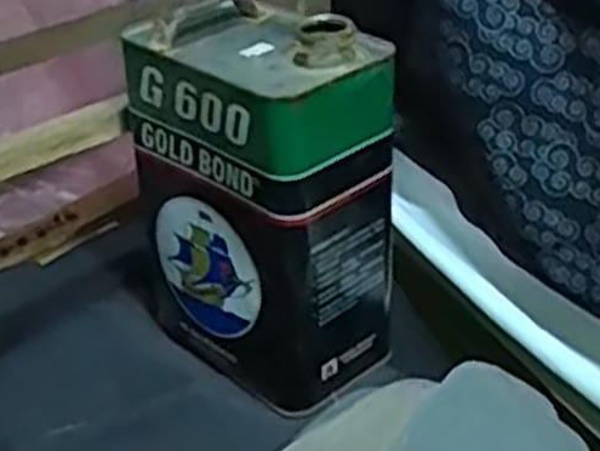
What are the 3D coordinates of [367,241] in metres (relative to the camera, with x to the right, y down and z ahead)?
(0.044, 0.011, 0.628)

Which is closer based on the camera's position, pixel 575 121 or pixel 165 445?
pixel 165 445

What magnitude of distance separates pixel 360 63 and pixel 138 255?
1.048 feet

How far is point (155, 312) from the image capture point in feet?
2.49

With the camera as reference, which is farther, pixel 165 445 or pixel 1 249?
pixel 1 249

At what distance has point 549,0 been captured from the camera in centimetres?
73.0

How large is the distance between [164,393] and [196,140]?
20.0 centimetres

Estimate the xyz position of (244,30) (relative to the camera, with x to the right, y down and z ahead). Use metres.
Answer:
(-0.037, -0.128, 0.622)

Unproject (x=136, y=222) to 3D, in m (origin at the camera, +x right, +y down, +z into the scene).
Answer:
(-0.144, -0.003, 0.839)

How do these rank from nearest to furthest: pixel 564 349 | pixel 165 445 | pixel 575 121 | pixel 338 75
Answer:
pixel 338 75
pixel 165 445
pixel 575 121
pixel 564 349

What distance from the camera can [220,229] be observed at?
62.9 centimetres

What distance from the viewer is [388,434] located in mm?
573

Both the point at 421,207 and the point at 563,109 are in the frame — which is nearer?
the point at 563,109

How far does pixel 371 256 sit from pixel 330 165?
0.09 metres

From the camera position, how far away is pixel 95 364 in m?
0.72

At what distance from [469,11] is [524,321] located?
27.9 centimetres

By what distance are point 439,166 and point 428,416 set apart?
352mm

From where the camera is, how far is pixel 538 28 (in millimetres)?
747

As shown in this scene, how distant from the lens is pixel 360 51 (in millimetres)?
568

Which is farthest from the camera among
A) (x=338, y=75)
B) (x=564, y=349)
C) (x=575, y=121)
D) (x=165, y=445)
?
(x=564, y=349)

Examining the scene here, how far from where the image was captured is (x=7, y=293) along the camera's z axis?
2.568 feet

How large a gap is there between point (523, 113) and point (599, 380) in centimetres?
24.8

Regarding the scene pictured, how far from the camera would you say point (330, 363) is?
0.65m
